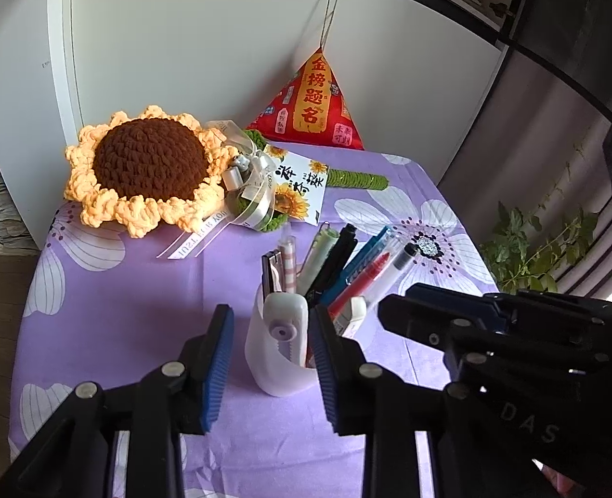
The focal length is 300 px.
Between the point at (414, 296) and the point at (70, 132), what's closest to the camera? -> The point at (414, 296).
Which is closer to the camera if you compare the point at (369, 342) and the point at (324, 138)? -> The point at (369, 342).
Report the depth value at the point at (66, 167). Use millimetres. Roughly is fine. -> 480 millimetres.
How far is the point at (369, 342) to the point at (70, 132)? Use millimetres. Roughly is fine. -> 679 millimetres.
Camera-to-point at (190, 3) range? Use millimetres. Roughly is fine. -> 365 millimetres.
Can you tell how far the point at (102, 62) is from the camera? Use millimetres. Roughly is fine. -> 391 millimetres.
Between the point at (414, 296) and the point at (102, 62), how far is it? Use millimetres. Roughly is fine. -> 645 millimetres.
